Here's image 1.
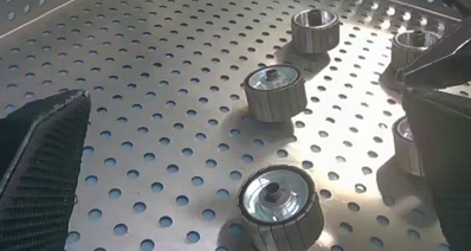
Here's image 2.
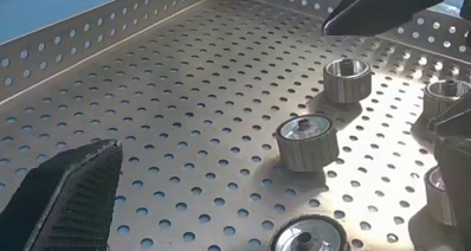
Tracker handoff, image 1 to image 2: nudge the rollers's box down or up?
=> down
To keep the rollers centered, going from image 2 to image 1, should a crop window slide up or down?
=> up
